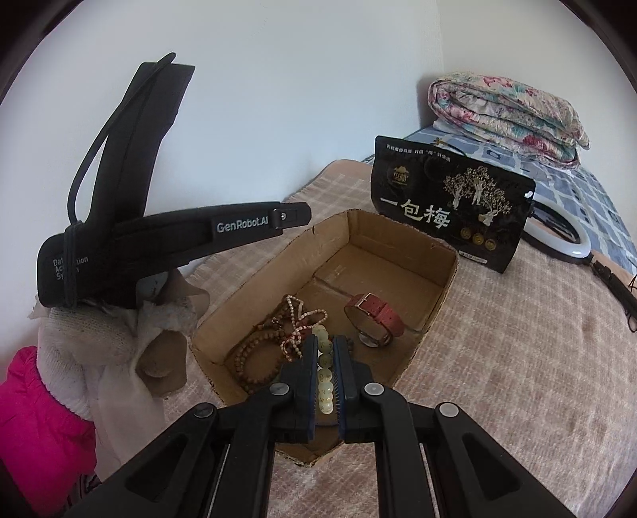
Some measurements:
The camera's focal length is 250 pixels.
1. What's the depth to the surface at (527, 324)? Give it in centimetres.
22.2 centimetres
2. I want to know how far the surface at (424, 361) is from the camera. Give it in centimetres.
22.7 centimetres
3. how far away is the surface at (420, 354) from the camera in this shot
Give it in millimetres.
234 millimetres
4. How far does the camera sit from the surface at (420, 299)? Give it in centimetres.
27.4 centimetres
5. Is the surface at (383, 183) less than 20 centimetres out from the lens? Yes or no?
No
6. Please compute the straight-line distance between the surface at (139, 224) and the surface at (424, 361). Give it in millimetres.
258 millimetres
